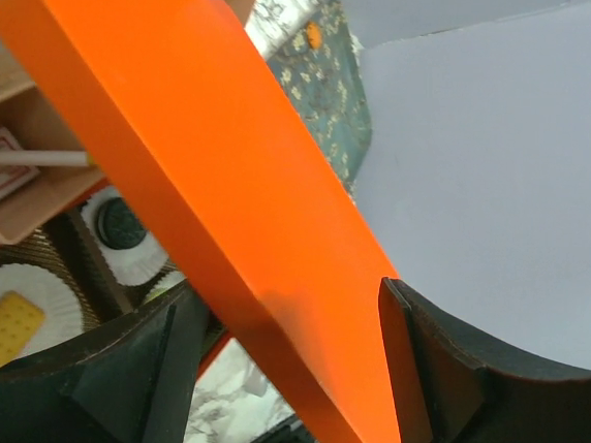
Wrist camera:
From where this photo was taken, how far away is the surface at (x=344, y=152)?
81.0 cm.

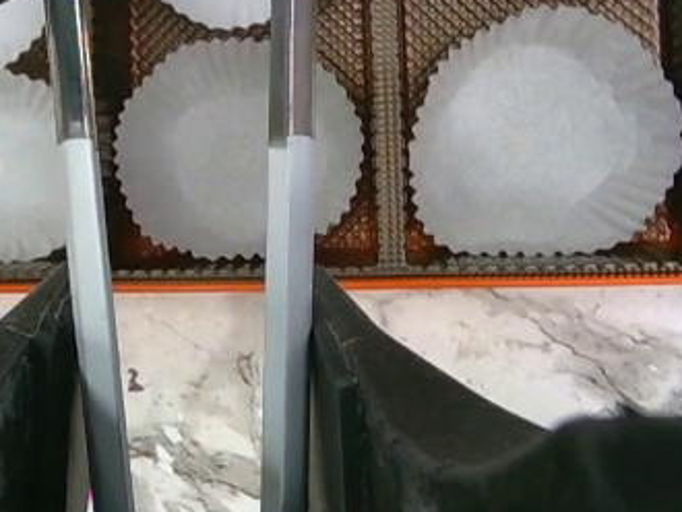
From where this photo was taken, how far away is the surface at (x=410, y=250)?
27.9 cm.

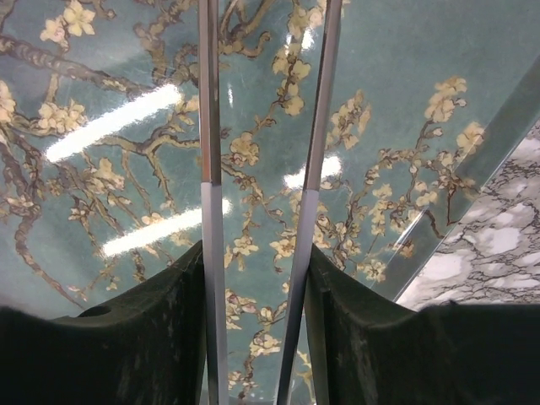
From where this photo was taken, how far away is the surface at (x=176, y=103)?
17.6 cm.

